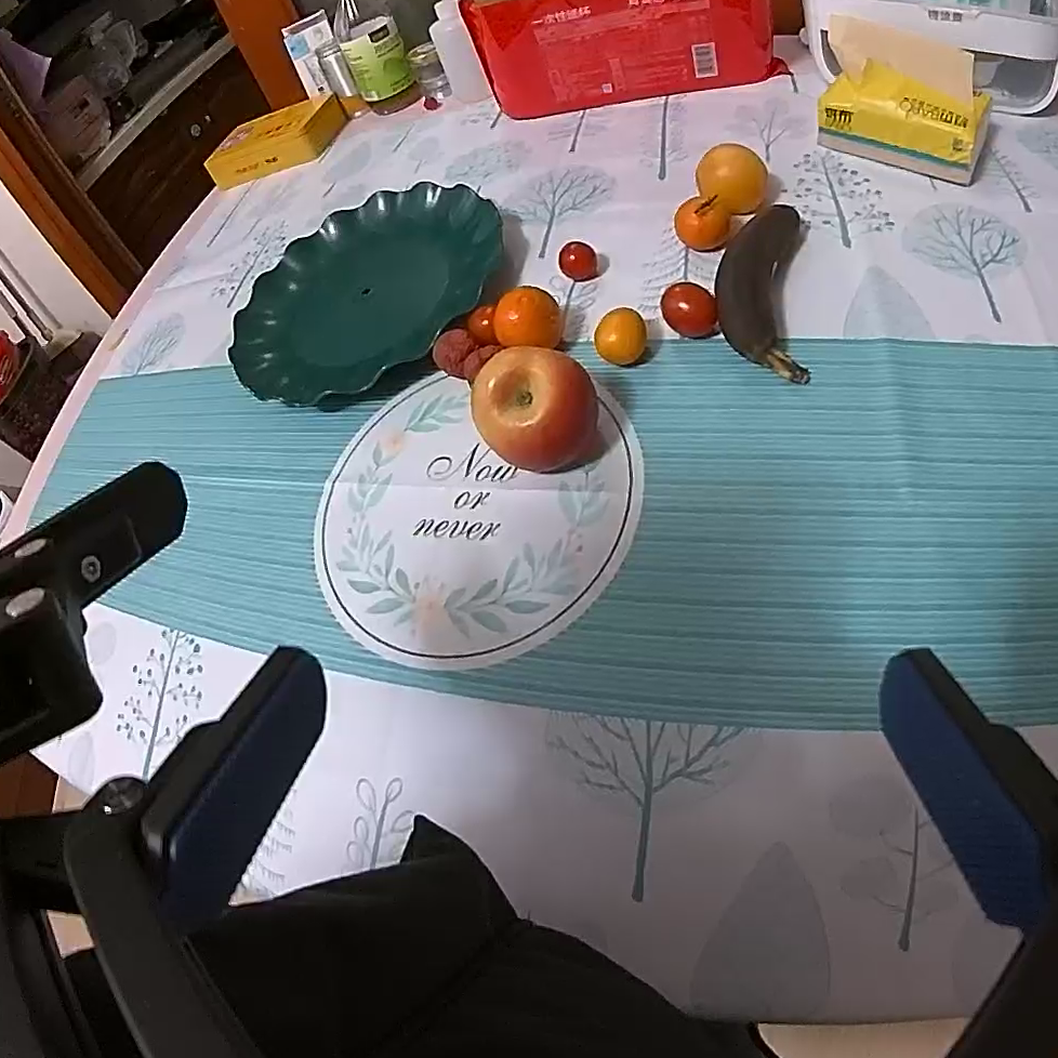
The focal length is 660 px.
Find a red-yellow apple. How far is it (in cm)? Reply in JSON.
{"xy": [537, 409], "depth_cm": 33.9}
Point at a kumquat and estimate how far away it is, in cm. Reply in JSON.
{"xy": [620, 335], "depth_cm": 38.8}
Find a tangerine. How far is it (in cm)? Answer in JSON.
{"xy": [528, 317], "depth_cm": 39.5}
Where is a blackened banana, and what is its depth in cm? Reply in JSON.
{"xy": [758, 290], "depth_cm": 38.4}
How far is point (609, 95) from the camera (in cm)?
59.4
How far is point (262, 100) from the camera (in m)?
1.634
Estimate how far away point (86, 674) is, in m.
0.075
